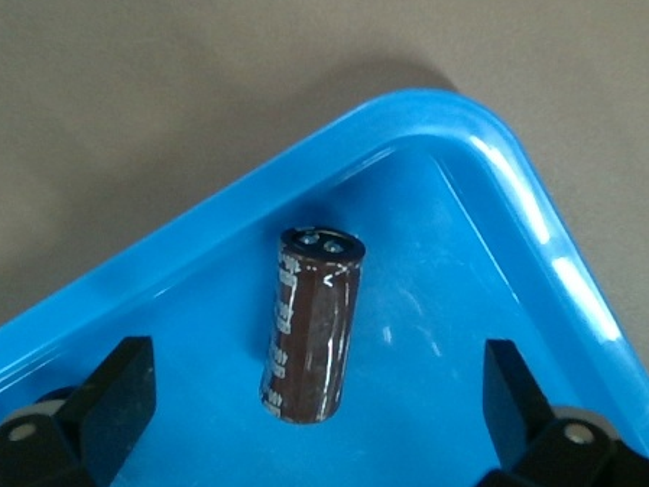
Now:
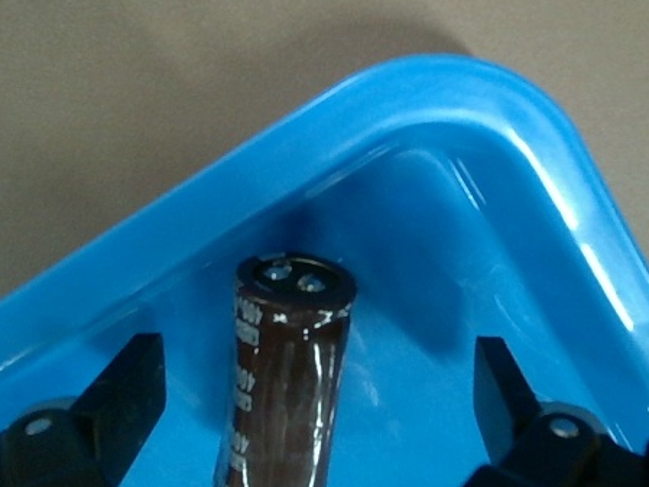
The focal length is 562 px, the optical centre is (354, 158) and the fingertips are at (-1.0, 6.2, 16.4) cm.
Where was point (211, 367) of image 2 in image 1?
[258, 307]
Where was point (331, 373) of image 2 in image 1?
[346, 309]
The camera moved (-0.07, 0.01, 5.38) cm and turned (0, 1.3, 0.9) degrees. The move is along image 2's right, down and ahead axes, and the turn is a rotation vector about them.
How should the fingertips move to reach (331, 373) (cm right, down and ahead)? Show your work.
Same point in image 1: (346, 309)
Lens distortion: small
Without the rotation = (346, 309) rotated by (0, -1.3, -0.9) degrees = (336, 309)
Parallax in y = 309 − 373 = -64 px
Pixels from centre = 309 − 158 = 151 px
Depth = (focal length × move down − pixels from centre × move ahead) ÷ parallax = (562 × 0.01 − 151 × 5.38) ÷ (-64) = (5.62 − 812.38) ÷ (-64) = -806.76 ÷ (-64) = 12.6 cm
Right of the camera = (x − centre x) × depth ÷ focal length = (331 − 354) × 12.6 ÷ 562 = -0.5 cm
Down from the camera = (y − centre y) × depth ÷ focal length = (373 − 158) × 12.6 ÷ 562 = 4.8 cm
From the fingertips = (right, down, depth) − fingertips = (-0.5, 4.8, 12.6) − (-1.0, 6.2, 16.4) = (0.5, -1.4, -3.8) cm
If I closed now, would that point be between the fingertips? maybe
